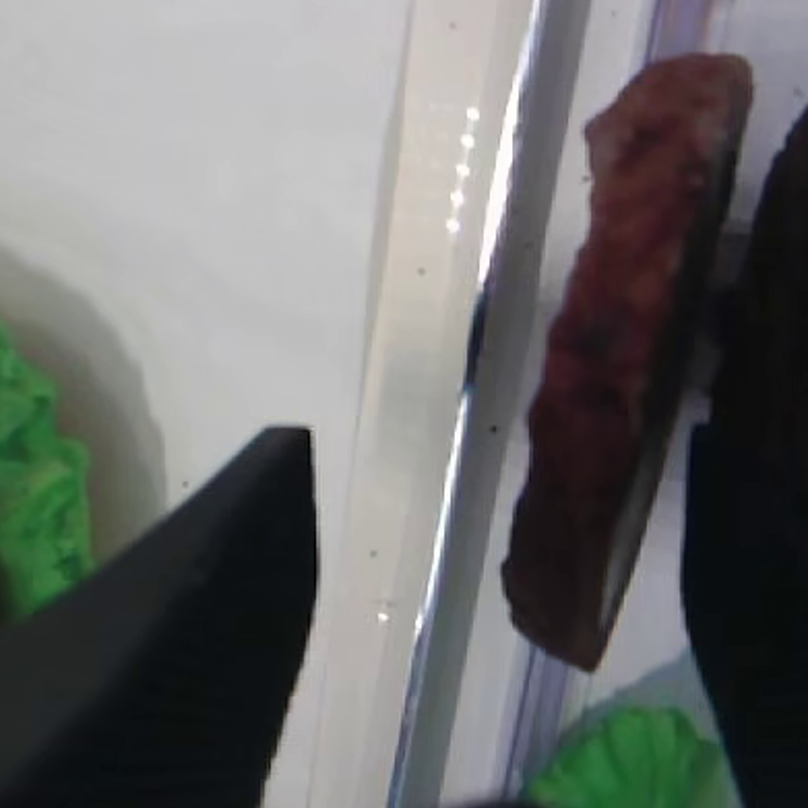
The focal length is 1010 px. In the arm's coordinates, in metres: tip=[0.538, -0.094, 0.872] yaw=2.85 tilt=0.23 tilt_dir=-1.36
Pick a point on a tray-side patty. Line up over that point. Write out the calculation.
Tray-side patty: pixel (633, 358)
Spot straight below the gripper: (498, 491)
Error right in the image ≈ 0.015 m
Error up in the image ≈ 0.018 m
Image right, in the arm's axes = (cos(yaw), sin(yaw)) = (cos(2.85), sin(2.85)) = (-0.958, 0.287)
Image up, in the arm's axes = (-sin(yaw), cos(yaw)) = (-0.287, -0.958)
Move = error right × image right + error up × image up = 0.015 × (-0.958, 0.287) + 0.018 × (-0.287, -0.958) = (-0.020, -0.013) m
Target = tip + move = (0.538, -0.094) + (-0.020, -0.013) = (0.518, -0.107) m
Distance to move = √((-0.020)² + (-0.013)²) = 0.024 m
Lined up to begin with (within 0.02 m)? 0.024 ≥ 0.02, so no
